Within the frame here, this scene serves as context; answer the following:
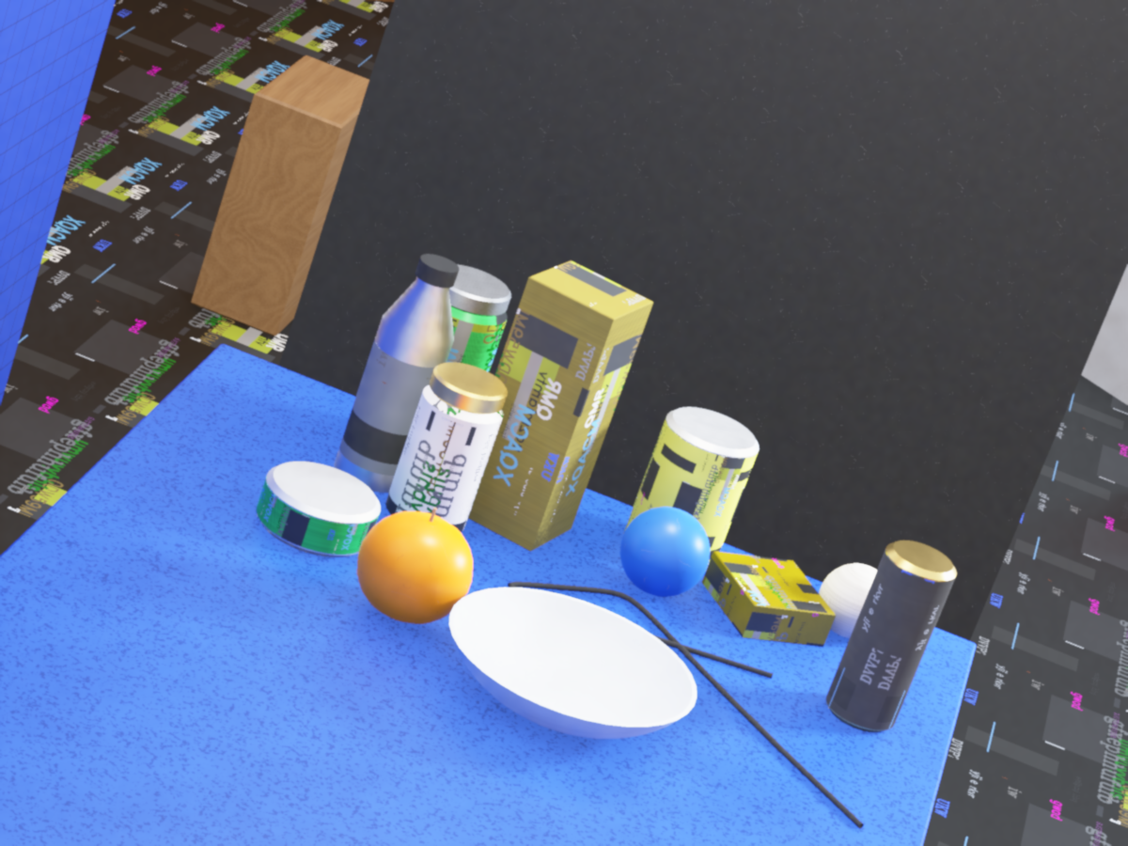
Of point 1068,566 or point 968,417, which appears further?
point 1068,566

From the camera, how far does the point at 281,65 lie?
6.427 m

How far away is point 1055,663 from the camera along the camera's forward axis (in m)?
5.047

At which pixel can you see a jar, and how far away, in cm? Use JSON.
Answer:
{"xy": [448, 444], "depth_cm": 243.4}

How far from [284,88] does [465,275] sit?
2.653m

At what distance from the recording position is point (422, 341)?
8.090 feet

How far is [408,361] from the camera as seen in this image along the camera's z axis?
2471 millimetres

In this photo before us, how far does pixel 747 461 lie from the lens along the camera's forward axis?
2.526m

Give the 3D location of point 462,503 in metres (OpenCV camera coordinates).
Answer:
(-0.074, 0.059, 2.462)

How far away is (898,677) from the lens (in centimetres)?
239.3

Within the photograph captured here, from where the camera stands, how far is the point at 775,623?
2.492 metres

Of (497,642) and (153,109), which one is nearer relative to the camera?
(497,642)

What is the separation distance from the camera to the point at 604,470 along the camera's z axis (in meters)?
2.979

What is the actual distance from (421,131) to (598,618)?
691 mm

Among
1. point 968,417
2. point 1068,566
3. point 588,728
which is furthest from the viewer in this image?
point 1068,566

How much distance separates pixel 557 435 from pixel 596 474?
0.512 metres

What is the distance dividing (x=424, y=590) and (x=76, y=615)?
0.245 metres

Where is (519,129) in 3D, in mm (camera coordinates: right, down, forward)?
(-38, -253, 2895)
